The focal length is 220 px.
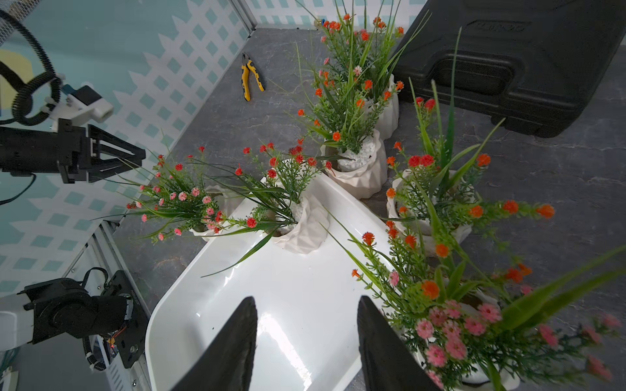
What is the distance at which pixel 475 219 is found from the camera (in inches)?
6.48

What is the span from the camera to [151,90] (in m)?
0.61

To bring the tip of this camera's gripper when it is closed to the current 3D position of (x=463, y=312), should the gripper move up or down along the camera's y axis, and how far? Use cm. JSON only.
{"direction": "down", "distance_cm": 1.9}

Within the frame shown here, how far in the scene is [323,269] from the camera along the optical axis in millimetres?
329

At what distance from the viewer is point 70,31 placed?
18.56 inches

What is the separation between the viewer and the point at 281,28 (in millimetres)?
644

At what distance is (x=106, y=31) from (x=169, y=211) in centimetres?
51.8

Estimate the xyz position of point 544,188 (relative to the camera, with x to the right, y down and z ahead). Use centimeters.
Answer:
(28.4, -0.2, 26.3)

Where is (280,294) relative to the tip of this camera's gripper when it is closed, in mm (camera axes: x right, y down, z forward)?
(-43, 100, 246)

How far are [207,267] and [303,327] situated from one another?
0.581 ft

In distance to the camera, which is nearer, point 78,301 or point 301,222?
point 301,222

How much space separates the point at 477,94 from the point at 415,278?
25.8 centimetres

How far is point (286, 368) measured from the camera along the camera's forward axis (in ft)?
0.98

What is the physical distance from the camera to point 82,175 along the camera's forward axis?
32.4 cm

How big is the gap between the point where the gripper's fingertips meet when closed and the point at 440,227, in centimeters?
12.8

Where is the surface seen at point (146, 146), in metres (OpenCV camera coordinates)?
(-0.476, -0.122, 0.647)

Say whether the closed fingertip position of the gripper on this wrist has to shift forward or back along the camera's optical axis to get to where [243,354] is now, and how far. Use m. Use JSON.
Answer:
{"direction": "back", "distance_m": 0.017}

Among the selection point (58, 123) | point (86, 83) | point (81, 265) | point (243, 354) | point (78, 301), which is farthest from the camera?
point (81, 265)

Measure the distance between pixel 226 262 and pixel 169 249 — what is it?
19.9 cm

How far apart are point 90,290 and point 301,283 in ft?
1.87

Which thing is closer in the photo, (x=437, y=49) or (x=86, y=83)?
(x=437, y=49)

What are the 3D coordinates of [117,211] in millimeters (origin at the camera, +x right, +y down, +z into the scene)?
(-569, 59, 655)

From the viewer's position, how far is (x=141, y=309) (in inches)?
17.60

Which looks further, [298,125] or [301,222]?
[298,125]

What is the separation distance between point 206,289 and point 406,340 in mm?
327

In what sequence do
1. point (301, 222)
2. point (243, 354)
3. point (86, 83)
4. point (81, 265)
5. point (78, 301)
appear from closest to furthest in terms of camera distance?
point (243, 354) < point (301, 222) < point (78, 301) < point (86, 83) < point (81, 265)

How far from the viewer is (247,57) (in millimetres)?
632
